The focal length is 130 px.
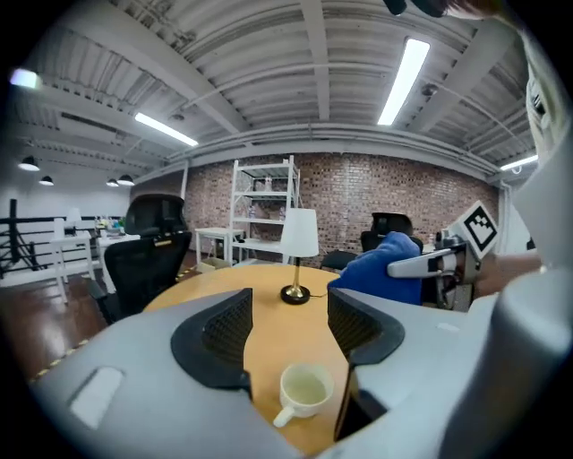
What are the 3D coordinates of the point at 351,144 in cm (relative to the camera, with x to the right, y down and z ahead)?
(113.5, -145.5, 210.3)

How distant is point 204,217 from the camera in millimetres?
2968

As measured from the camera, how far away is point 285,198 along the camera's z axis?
228.3cm

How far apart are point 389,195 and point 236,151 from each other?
318.6 cm

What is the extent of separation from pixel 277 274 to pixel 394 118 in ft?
6.884

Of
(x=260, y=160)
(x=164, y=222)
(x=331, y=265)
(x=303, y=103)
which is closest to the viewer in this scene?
(x=164, y=222)

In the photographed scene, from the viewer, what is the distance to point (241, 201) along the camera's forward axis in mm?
2610

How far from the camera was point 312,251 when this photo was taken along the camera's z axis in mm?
490

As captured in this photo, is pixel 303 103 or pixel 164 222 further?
pixel 303 103

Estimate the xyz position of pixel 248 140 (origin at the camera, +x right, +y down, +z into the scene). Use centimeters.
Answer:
(-75.7, -160.1, 224.6)

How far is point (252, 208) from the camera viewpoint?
211.8 cm

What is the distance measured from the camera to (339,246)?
2326 mm

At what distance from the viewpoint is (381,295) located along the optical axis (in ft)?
0.542

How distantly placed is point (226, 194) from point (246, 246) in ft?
4.636

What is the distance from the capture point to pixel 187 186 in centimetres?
310.5

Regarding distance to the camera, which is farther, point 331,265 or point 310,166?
point 310,166

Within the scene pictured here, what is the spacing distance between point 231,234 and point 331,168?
2078 mm
